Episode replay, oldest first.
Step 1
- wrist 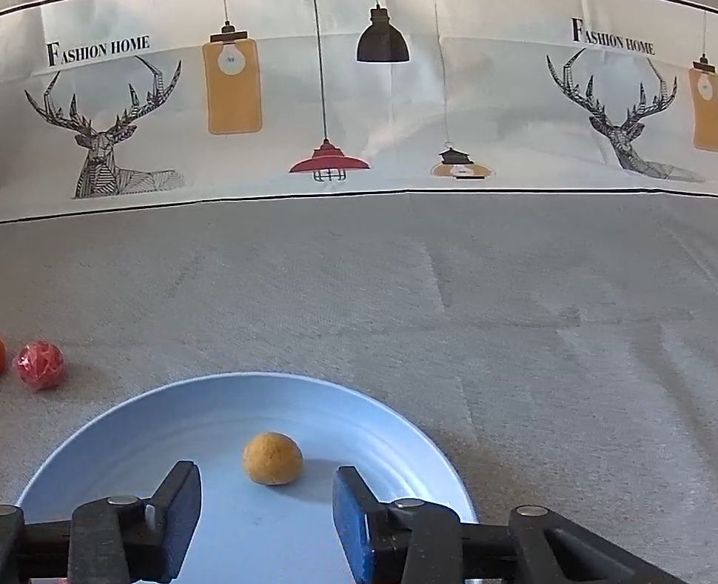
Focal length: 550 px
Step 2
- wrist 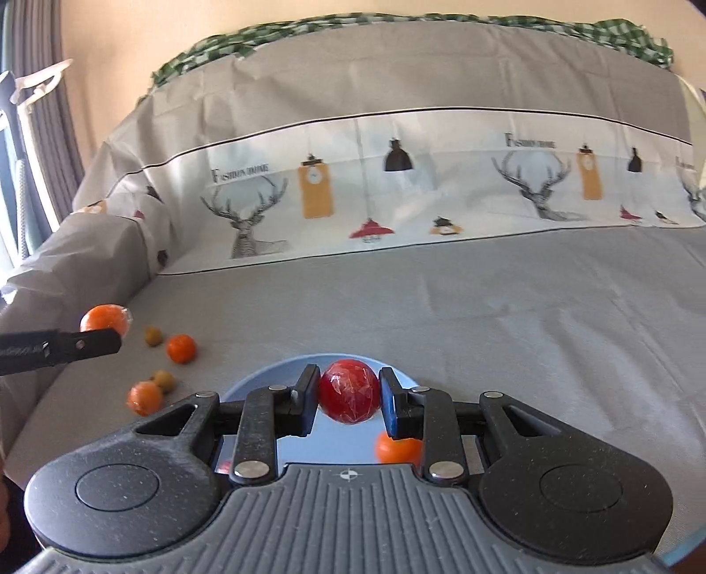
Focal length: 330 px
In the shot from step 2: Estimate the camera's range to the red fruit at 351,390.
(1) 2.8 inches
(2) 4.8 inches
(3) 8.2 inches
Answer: 2
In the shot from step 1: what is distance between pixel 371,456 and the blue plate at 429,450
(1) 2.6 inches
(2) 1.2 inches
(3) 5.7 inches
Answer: 2
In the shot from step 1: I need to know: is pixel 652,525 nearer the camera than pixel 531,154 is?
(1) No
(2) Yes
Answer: 2
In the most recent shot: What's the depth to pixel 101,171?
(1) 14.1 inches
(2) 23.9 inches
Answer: 2
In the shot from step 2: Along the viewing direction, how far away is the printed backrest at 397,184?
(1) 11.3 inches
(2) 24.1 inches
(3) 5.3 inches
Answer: 2
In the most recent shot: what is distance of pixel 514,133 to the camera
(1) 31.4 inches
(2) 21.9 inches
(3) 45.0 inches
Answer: 2
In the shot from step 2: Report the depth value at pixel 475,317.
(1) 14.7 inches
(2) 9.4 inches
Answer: 1
